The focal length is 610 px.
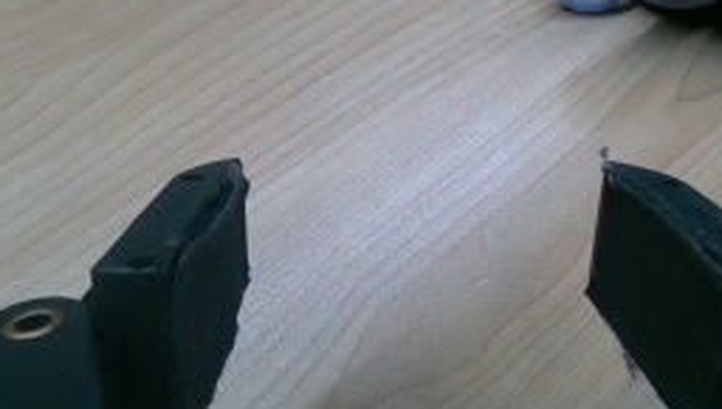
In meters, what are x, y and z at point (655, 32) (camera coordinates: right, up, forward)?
(0.092, 0.054, 0.188)

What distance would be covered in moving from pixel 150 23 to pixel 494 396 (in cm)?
15.0

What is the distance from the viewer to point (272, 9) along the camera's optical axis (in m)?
0.20

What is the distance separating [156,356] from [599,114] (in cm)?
14.0

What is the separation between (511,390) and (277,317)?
53 mm

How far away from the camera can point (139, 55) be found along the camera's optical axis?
0.18 m

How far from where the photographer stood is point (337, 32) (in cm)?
19.0

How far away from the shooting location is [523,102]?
173 millimetres

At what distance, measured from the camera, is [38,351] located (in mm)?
64

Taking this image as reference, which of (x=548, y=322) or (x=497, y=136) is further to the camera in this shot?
(x=497, y=136)

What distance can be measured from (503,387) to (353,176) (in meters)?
0.06

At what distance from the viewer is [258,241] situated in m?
0.15

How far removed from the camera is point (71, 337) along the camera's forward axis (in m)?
0.07

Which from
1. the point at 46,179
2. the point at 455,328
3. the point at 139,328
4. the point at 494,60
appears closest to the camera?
the point at 139,328

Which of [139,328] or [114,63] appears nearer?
[139,328]

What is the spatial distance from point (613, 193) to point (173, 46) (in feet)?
0.47

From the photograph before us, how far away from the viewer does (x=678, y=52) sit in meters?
0.18

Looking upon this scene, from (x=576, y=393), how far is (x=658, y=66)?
10.5 cm

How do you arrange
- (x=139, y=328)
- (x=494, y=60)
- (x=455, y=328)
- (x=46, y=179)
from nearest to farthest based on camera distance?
(x=139, y=328), (x=455, y=328), (x=46, y=179), (x=494, y=60)

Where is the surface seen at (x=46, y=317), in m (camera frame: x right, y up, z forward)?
(-0.035, -0.013, 0.070)

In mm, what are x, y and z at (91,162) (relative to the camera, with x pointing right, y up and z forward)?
(-72, 11, 163)

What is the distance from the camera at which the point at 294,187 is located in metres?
0.16
